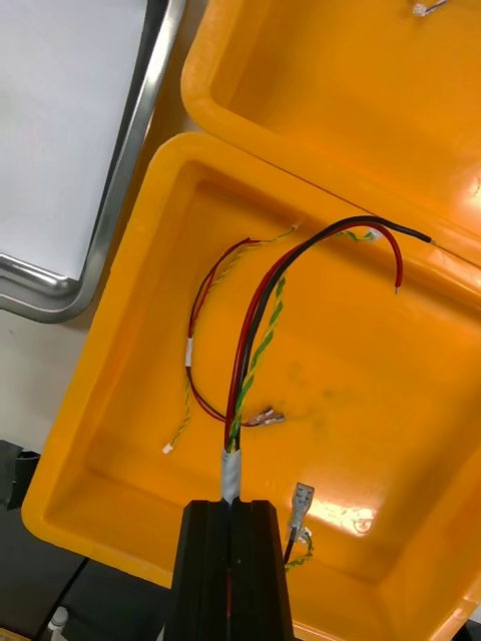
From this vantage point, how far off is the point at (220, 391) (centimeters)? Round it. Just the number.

33

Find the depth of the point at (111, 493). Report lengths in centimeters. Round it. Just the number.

34

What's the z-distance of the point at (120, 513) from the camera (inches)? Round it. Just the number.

13

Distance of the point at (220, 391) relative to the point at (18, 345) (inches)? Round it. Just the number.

7

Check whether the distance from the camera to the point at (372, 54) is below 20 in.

Yes

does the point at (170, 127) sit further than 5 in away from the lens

Yes

